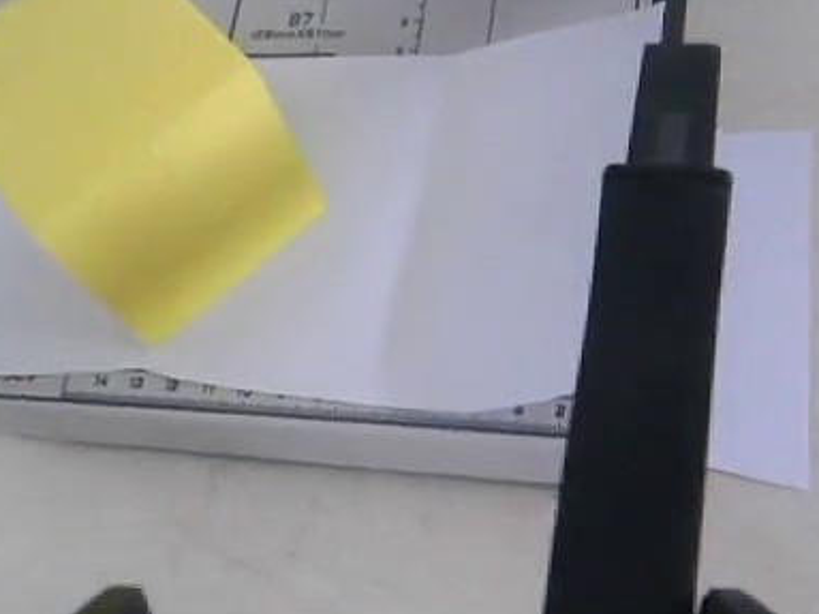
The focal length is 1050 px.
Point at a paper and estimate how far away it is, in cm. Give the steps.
Pixel: (125, 129)
Opposite edges: (24, 223), (235, 50)
Size in pixels = √((235 − 24)² + (223 − 50)²) = 273 px
True size ≈ 5.9 cm
Distance = focal length × true size / size in pixels = 1050 × 5.9 / 273 = 22.7 cm
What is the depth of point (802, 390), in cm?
27.6
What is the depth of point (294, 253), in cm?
28.0
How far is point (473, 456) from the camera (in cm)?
26.4
